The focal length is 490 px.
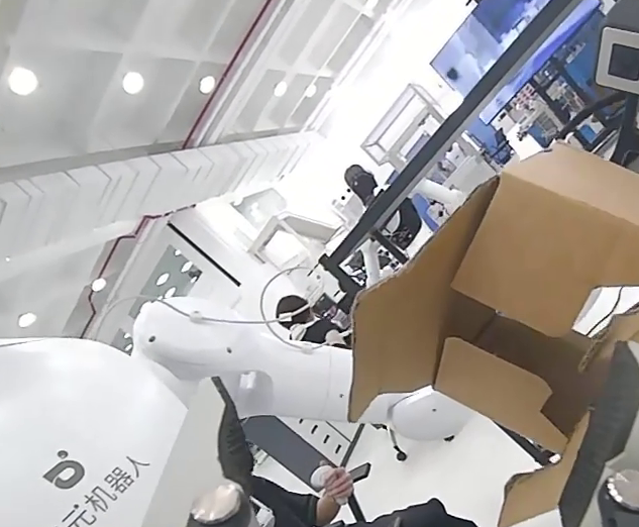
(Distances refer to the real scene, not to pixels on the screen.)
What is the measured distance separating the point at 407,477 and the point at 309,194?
4.267m

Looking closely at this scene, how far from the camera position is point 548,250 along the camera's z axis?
166 mm

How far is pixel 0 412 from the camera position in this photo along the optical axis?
12.91 inches

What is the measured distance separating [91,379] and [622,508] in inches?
15.26

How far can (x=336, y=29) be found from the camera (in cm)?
609.0

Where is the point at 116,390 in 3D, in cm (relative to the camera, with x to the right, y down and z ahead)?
(-14.7, 9.5, 38.5)

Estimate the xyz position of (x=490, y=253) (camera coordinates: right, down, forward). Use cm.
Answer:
(6.2, -0.3, 17.9)

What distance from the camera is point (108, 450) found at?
33.0cm

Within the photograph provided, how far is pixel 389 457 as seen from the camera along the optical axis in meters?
2.581

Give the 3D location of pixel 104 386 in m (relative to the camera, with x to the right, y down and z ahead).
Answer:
(-0.155, 0.092, 0.384)

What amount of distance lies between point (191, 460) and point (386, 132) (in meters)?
4.456

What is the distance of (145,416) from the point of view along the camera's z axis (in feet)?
1.225

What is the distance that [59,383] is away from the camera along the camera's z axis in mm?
371

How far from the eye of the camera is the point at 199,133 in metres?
5.762

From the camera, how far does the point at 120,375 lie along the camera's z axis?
40.7 cm
